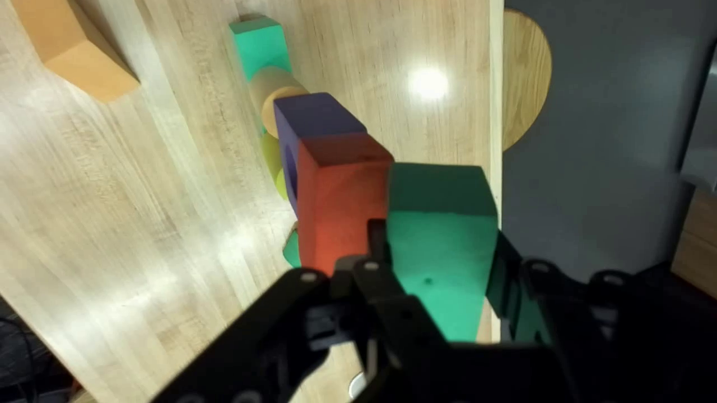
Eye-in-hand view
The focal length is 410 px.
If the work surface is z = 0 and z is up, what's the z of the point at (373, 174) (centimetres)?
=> 27.2 cm
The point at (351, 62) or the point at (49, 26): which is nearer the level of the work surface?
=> the point at (351, 62)
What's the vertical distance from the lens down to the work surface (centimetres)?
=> 42.5 cm
